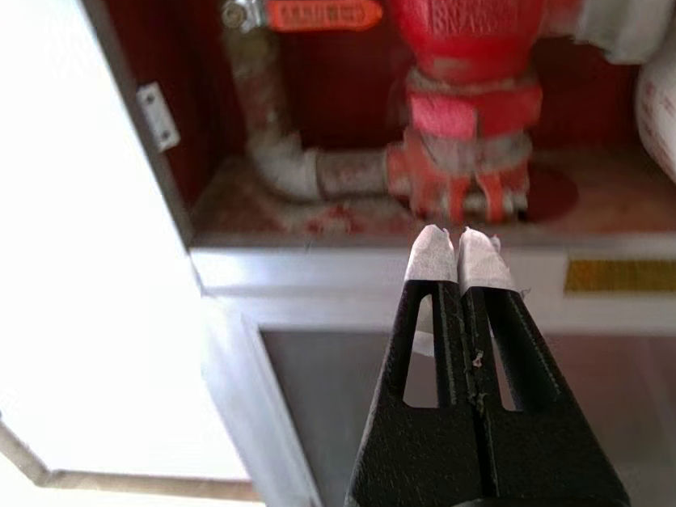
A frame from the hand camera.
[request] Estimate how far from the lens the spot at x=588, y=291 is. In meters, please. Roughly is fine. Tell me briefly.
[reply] That's 0.34 metres.
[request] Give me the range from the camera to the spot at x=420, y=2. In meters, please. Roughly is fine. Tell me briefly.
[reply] I'd say 0.30 metres.
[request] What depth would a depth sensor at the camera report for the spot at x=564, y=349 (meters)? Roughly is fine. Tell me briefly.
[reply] 0.38 metres, roughly.
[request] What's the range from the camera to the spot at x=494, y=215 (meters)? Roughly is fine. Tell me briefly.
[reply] 0.36 metres from the camera.
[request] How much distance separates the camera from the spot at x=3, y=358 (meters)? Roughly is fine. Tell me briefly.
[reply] Looks like 0.93 metres.
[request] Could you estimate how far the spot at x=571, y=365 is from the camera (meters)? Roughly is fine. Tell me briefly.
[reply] The camera is 0.39 metres from the spot at x=571, y=365.
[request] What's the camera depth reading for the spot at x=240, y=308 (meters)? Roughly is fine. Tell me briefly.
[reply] Around 0.42 metres.
